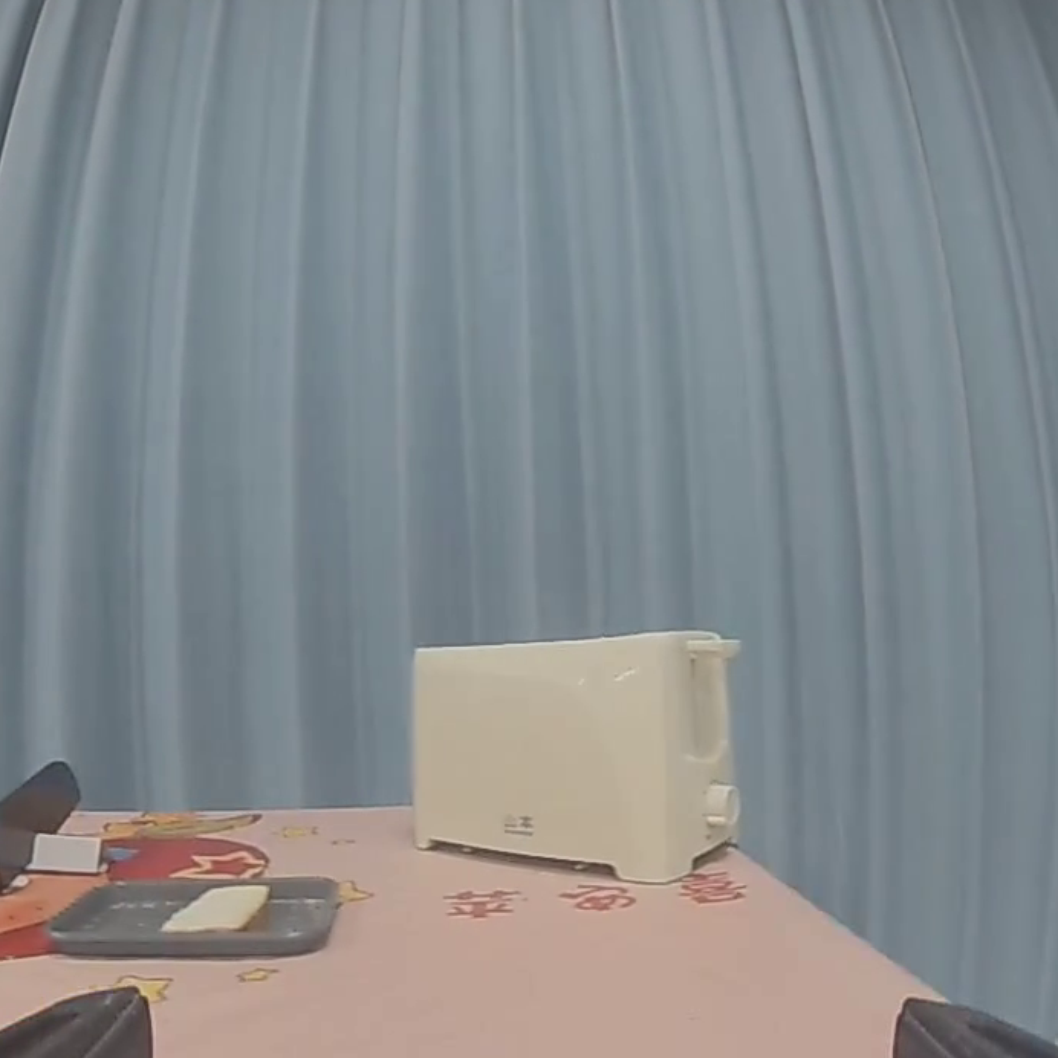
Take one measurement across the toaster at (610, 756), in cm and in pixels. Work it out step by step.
True size ≈ 23.7 cm
Opposite edges: (413, 756), (731, 756)
Apparent size = 731 − 413 = 318 px
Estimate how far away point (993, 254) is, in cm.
138.4
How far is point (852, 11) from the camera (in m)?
1.392
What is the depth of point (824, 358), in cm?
136.0
